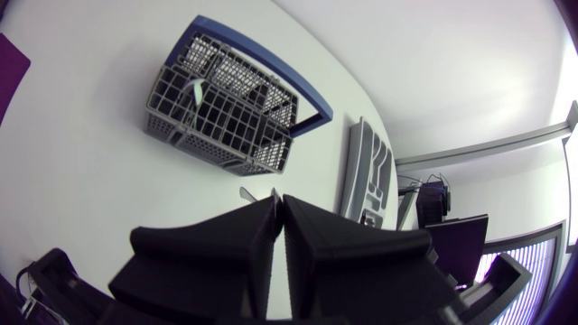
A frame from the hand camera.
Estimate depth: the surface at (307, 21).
About 638 millimeters.

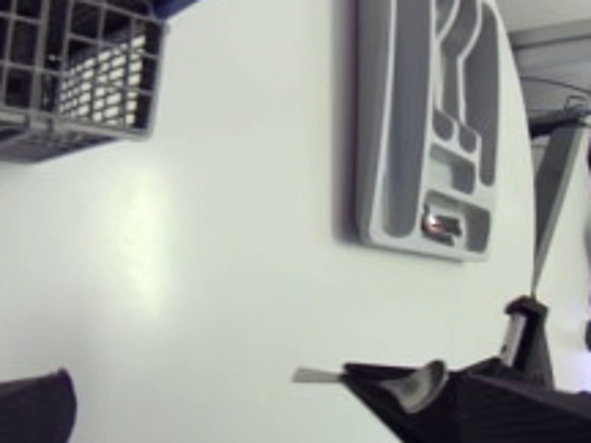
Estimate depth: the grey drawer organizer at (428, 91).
About 650 millimeters.

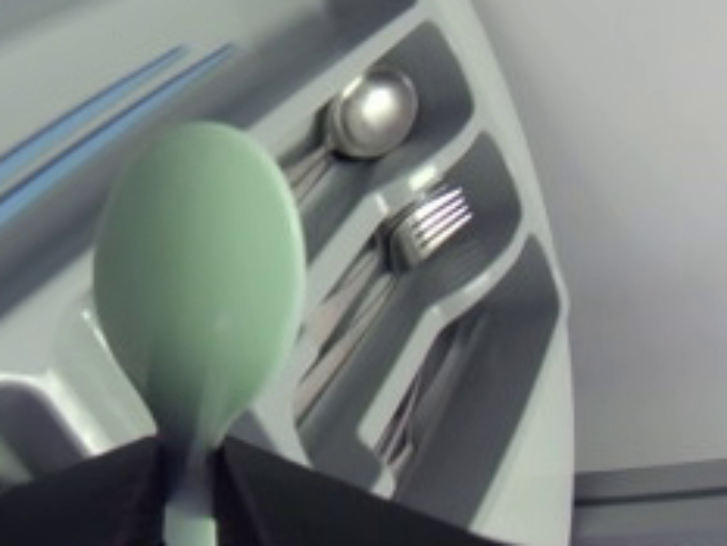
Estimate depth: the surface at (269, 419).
About 212 millimeters.

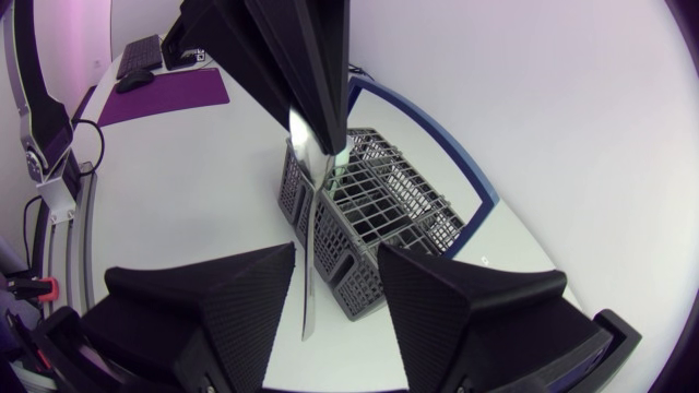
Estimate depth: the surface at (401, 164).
About 334 millimeters.

